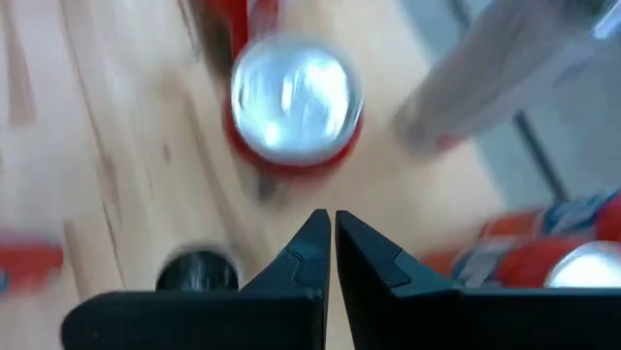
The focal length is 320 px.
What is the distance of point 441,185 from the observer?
259 millimetres

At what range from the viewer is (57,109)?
0.38 meters

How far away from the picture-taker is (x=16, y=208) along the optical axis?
34.6cm

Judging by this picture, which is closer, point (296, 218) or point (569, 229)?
point (569, 229)

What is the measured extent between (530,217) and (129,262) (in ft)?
1.25

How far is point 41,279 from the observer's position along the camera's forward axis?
0.31 metres

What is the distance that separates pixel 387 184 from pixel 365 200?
0.078 ft

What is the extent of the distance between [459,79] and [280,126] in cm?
11.5

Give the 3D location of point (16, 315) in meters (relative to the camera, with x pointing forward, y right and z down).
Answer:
(0.320, -0.299, 0.147)

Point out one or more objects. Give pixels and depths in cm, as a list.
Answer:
- red can (295, 97): 12.9 cm

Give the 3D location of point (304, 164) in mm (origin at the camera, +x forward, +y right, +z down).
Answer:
(131, -2, -3)

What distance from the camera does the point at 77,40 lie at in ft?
1.35

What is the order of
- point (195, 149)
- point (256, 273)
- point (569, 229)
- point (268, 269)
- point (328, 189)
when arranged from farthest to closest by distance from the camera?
point (195, 149) → point (256, 273) → point (328, 189) → point (569, 229) → point (268, 269)

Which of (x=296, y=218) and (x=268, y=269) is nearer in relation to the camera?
(x=268, y=269)

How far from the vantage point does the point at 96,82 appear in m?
0.40

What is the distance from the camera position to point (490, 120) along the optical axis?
18.3 centimetres

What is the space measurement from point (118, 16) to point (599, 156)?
1.93 meters

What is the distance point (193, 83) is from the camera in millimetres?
416
